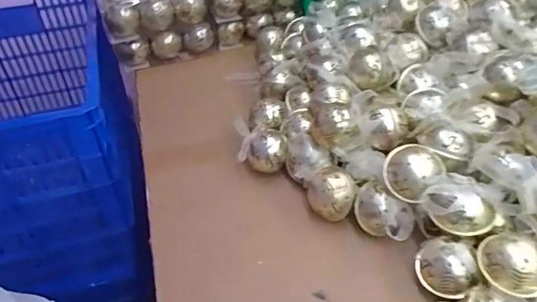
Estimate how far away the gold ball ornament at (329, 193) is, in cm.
53.0
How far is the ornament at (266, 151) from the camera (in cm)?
58.8
